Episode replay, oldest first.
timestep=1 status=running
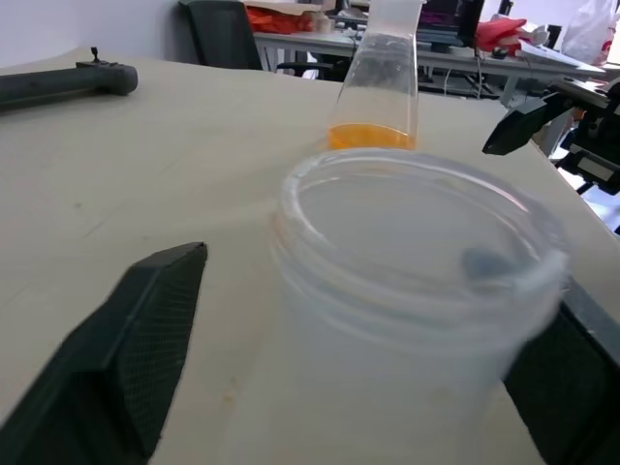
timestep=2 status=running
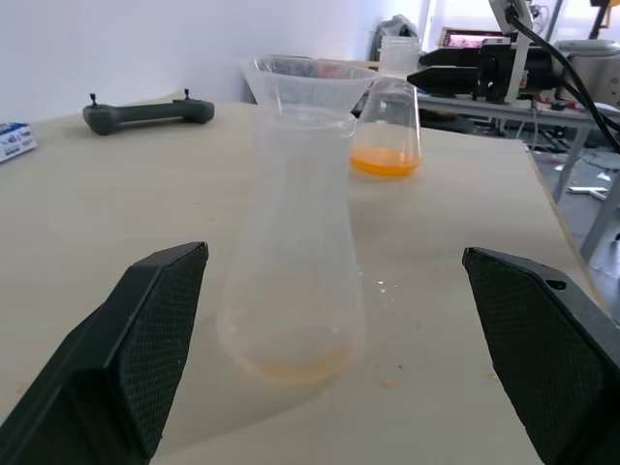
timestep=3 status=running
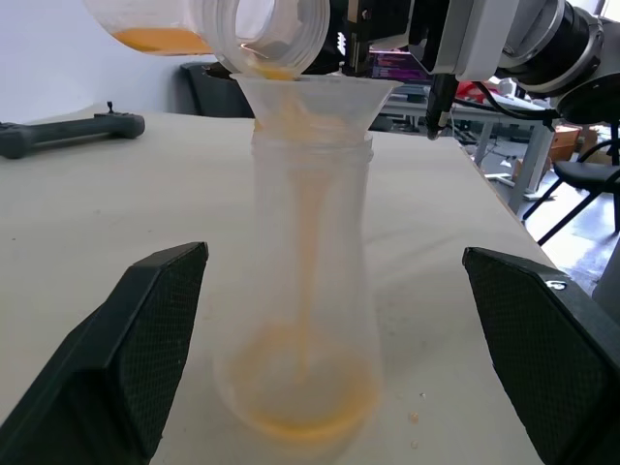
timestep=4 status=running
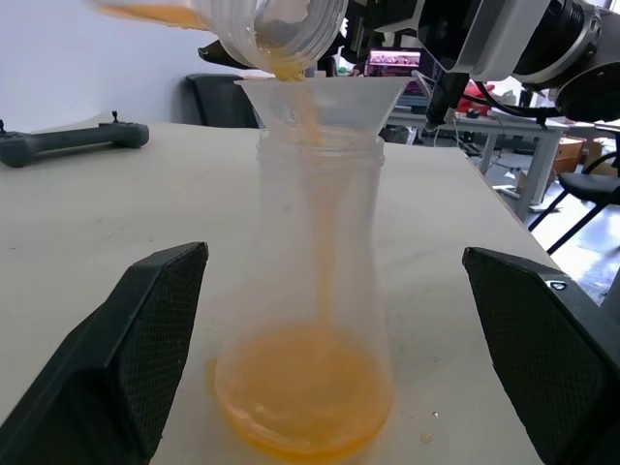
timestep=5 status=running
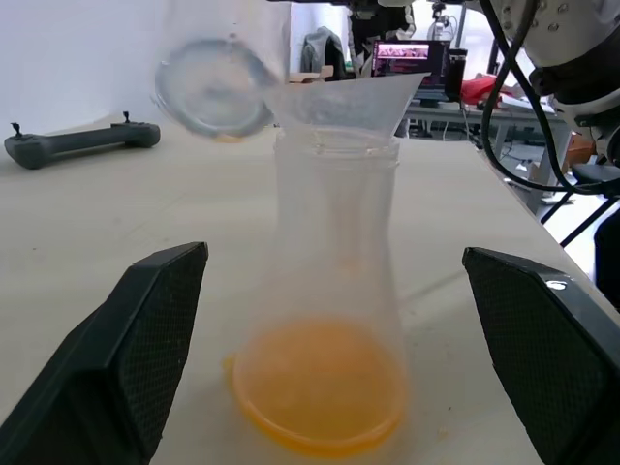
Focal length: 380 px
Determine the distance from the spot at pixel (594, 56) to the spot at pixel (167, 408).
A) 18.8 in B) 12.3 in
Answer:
B
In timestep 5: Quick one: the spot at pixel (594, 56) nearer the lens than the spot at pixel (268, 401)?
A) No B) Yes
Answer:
A
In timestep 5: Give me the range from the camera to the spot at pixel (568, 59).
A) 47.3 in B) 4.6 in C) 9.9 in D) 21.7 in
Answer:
C
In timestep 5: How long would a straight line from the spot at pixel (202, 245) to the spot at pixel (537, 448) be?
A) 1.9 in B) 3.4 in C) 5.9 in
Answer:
B
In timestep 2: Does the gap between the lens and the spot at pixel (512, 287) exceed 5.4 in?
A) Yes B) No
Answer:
B
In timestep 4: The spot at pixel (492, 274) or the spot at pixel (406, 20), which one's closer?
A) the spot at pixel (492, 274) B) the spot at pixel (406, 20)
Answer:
A
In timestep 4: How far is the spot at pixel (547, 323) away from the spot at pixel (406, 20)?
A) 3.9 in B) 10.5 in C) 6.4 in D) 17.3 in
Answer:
C
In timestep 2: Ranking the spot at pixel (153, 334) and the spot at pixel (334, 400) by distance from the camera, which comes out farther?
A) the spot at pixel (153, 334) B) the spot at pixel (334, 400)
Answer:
B
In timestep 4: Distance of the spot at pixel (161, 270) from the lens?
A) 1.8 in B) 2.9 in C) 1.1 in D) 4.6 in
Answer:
B
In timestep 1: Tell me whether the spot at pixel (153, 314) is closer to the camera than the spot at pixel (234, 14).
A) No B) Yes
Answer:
B
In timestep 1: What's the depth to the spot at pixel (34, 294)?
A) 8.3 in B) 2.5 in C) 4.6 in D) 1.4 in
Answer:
A
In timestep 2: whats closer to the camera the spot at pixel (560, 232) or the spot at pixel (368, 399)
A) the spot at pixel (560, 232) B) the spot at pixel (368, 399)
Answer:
B
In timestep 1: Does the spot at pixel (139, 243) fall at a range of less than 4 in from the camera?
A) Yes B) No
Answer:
B
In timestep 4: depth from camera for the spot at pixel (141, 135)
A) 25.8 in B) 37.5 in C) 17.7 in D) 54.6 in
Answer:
A
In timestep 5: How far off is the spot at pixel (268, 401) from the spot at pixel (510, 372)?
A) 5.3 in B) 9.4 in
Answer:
A
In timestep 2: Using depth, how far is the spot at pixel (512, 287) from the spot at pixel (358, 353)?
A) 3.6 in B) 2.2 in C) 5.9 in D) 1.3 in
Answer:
C
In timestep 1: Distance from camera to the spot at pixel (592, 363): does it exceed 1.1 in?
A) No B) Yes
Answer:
B
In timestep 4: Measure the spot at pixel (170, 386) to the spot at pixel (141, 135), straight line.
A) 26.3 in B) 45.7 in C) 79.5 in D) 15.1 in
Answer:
A
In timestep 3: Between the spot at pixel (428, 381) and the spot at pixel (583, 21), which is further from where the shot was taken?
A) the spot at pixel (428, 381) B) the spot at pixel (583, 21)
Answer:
B
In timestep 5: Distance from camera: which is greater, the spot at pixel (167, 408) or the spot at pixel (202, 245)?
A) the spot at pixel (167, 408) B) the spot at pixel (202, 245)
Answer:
B
